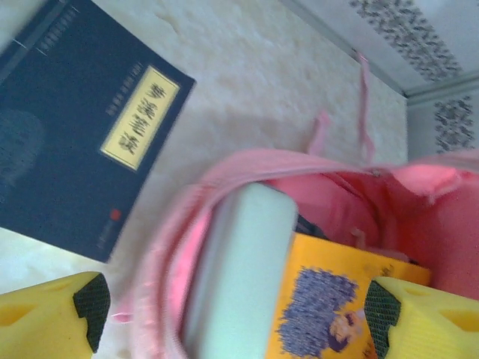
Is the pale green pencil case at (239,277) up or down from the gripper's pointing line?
down
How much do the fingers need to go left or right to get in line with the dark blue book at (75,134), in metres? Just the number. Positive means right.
-0.123
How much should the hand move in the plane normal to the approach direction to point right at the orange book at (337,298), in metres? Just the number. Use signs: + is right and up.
+0.091, -0.137
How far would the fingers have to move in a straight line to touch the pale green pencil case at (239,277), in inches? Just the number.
5.1
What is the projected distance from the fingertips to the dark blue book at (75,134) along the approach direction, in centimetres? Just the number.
14.6
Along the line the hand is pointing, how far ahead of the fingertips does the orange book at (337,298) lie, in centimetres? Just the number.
12.1
